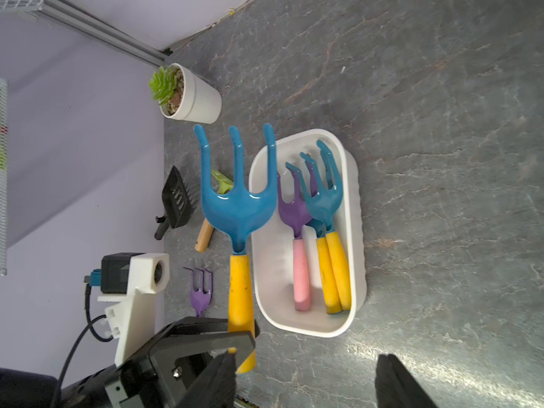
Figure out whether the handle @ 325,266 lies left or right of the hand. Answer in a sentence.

The side of the gripper that the handle @ 325,266 is on is the right.

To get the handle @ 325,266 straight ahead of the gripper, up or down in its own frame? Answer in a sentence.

To aim directly at the handle @ 325,266, the end effector must shift, in its own frame, down.

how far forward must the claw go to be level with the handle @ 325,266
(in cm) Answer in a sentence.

Along the gripper's pointing direction, the handle @ 325,266 lies ahead of the fingertips by 24.6 centimeters.

